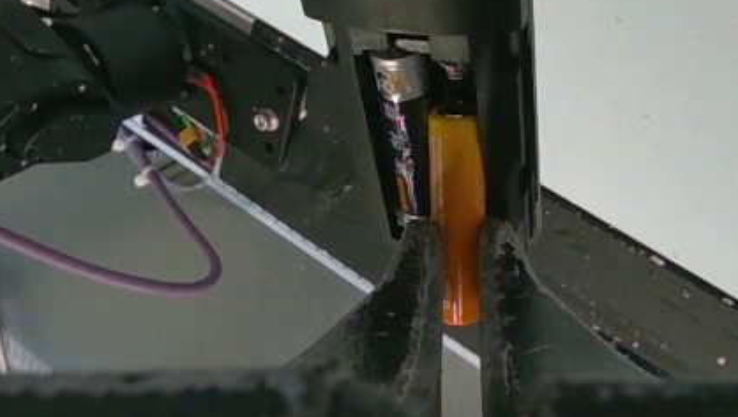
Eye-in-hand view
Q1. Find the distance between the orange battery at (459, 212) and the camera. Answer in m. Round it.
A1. Roughly 0.13 meters.

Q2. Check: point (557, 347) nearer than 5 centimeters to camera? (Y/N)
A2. N

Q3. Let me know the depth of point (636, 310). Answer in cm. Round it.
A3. 37 centimeters.

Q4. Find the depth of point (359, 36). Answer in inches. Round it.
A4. I'd estimate 5 inches.

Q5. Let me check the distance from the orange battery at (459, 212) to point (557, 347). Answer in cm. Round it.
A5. Around 5 centimeters.

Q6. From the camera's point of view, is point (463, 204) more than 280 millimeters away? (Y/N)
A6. N

